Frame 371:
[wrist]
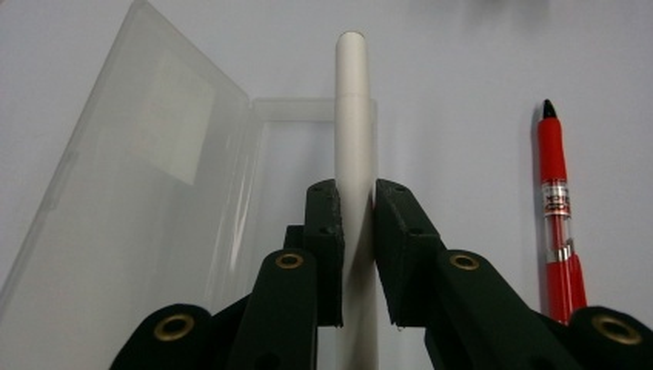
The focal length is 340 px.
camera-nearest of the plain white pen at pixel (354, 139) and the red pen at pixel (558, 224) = plain white pen
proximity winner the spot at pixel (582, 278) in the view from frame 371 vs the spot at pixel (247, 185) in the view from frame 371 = spot at pixel (582, 278) in the view from frame 371
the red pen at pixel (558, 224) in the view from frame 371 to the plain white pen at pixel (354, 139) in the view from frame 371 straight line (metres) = 0.125
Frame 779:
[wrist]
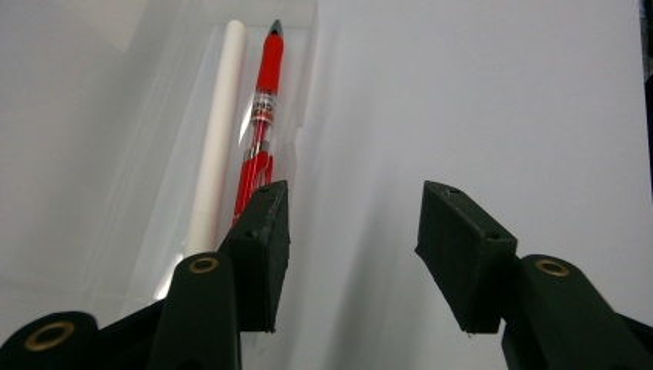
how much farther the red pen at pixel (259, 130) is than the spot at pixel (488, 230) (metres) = 0.097
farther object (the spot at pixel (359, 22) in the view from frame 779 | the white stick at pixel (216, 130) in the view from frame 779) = spot at pixel (359, 22) in the view from frame 779
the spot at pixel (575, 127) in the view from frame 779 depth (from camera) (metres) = 0.172
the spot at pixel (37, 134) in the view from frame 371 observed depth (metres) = 0.222
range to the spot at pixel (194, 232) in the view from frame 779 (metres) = 0.149
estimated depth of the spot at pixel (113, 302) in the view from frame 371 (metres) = 0.149
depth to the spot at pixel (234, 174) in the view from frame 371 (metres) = 0.195
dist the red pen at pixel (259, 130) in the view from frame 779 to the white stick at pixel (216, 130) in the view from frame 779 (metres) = 0.022
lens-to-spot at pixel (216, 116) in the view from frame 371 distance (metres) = 0.175
